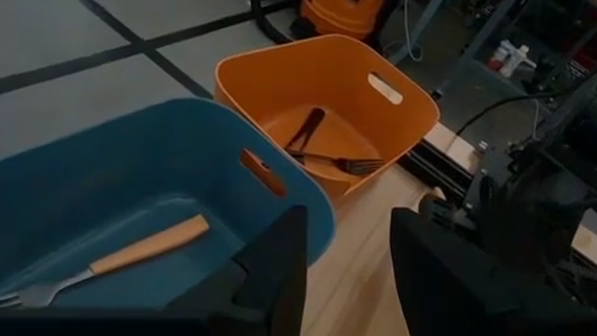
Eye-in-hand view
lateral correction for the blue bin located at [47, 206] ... Left.
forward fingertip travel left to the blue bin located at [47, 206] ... 19 centimeters.
